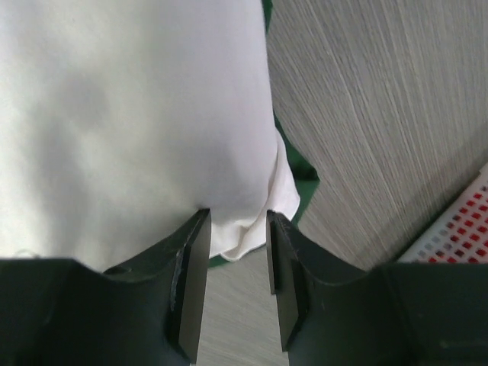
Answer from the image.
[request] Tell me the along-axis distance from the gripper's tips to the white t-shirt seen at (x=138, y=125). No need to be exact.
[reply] approximately 3 centimetres
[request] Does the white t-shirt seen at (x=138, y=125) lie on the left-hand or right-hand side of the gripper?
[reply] left
